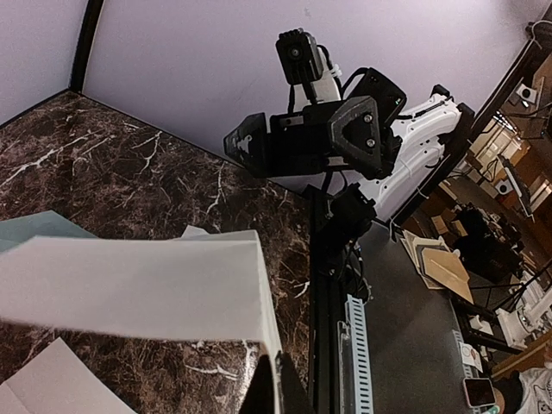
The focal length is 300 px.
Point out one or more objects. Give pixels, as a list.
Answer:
- letter (128, 285)

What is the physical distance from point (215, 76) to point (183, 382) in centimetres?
63.3

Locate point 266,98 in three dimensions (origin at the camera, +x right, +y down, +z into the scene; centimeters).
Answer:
(-0.4, -26.2, 67.8)

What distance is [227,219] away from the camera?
0.56 metres

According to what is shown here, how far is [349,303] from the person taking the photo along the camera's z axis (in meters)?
0.54

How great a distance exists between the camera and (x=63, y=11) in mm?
455

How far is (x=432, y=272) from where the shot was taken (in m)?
0.76

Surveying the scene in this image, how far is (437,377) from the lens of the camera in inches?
19.31

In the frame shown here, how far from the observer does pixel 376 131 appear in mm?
237

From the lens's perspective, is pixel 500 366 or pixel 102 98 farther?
pixel 500 366

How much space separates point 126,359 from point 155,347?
0.140ft

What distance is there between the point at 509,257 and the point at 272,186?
3699 millimetres

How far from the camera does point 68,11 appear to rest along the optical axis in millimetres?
472

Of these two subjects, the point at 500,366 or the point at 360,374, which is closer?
the point at 360,374

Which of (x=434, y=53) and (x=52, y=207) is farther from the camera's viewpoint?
(x=434, y=53)

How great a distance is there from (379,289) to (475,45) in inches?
24.91

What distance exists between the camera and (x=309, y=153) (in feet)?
0.95

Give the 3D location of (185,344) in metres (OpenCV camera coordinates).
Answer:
(-0.108, 0.178, 0.349)
